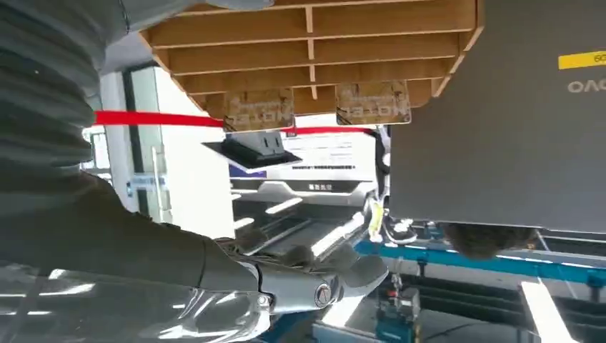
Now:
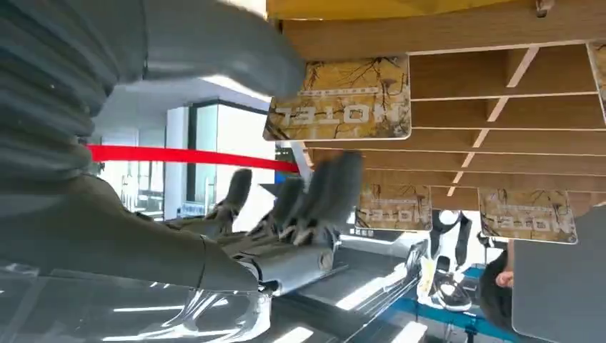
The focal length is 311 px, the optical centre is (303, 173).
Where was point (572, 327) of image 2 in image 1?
[431, 206]
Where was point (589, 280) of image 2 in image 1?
[444, 165]
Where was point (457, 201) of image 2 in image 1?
[324, 104]
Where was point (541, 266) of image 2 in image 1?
[410, 160]
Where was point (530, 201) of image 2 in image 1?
[377, 91]
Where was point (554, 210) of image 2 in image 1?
[395, 97]
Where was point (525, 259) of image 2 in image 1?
[398, 157]
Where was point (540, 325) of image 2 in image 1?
[409, 209]
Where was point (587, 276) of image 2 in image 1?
[443, 163]
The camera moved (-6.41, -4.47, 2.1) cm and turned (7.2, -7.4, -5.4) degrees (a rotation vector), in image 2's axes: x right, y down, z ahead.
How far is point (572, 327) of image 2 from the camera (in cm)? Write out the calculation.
In image 1: (431, 206)
Lens distortion: small
With the camera's turn undone = (431, 206) rotated by (-7.2, 7.4, 5.4) degrees = (479, 265)
Disparity in x = 479 − 572 = -93 px
Pixels from centre = 479 − 303 = 176 px
Depth = (focal length × move right − pixels from centre × move ahead) / disparity = (311 × (-6.41) − 176 × 2.1) / (-93) = (-1993.51 − 369.6) / (-93) = -2363.11 / (-93) = 25.4 cm
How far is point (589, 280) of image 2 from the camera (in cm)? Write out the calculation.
In image 1: (444, 165)
Lens distortion: small
With the camera's turn undone = (444, 165) rotated by (-7.2, 7.4, 5.4) degrees = (495, 221)
Disparity in x = 495 − 589 = -94 px
Pixels from centre = 495 − 303 = 192 px
Depth = (focal length × move right − pixels from centre × move ahead) / disparity = (311 × (-6.41) − 192 × 2.1) / (-94) = (-1993.51 − 403.2) / (-94) = -2396.71 / (-94) = 25.5 cm
